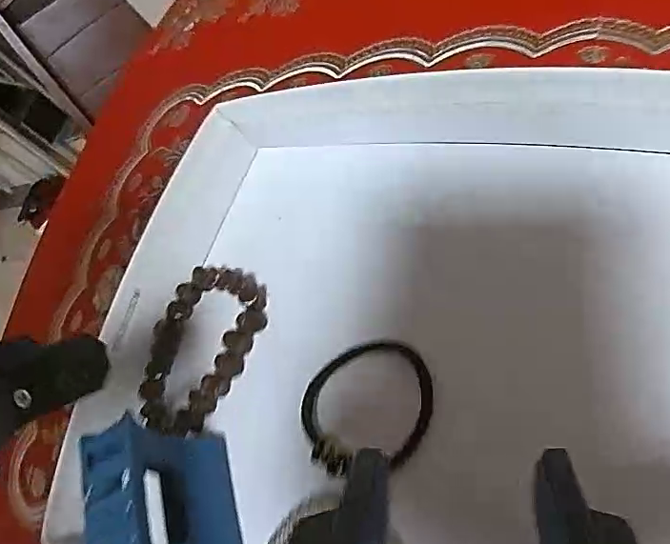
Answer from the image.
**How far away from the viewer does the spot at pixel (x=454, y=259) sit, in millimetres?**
approximately 191 millimetres

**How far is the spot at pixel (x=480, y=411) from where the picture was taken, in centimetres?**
approximately 16.3 centimetres

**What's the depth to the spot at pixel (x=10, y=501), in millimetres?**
approximately 285 millimetres

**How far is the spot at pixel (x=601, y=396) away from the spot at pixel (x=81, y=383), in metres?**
approximately 0.152 metres

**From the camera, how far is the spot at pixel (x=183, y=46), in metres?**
approximately 0.402 metres

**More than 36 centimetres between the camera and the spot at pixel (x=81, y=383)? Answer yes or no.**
no

